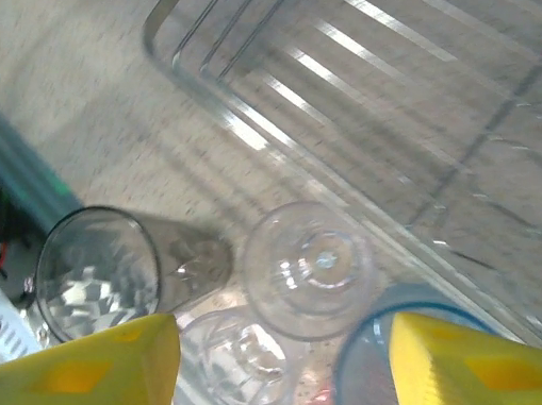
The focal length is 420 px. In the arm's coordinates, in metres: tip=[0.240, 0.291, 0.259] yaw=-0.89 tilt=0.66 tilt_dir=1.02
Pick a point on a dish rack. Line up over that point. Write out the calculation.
Dish rack: pixel (421, 66)
Spot straight below the gripper: (362, 271)
Offset right in the picture ≈ 0.053 m
Offset up in the picture ≈ 0.161 m
Picture right, in the arm's axes = (cos(yaw), sin(yaw)) = (cos(-0.89), sin(-0.89)) = (0.629, -0.777)
Picture up, in the arm's axes = (-sin(yaw), cos(yaw)) = (0.777, 0.629)
Move = offset right × picture right + offset up × picture up = 0.053 × (0.629, -0.777) + 0.161 × (0.777, 0.629) = (0.158, 0.060) m
Target = tip + move = (0.240, 0.291) + (0.158, 0.060) = (0.398, 0.351) m
Length of the move = √(0.158² + 0.060²) = 0.169 m
Lined up before moving (within 0.02 m)? 0.169 ≥ 0.02, so no
